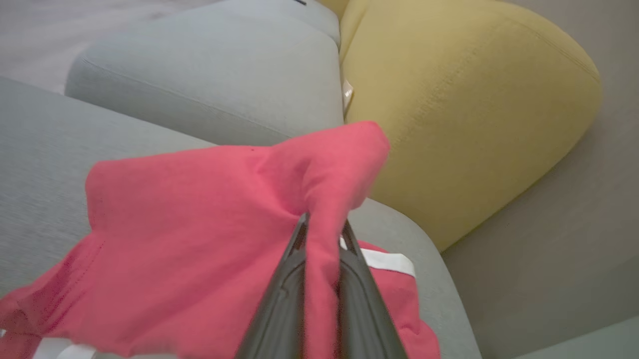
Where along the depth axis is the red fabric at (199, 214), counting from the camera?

I'd estimate 4.8in.

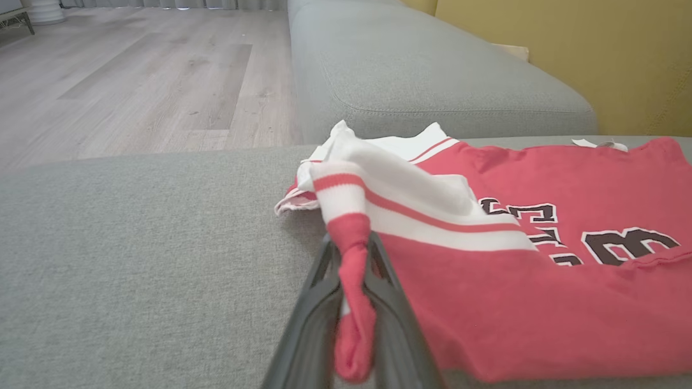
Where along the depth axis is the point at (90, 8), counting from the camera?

I'd estimate 112.5in.

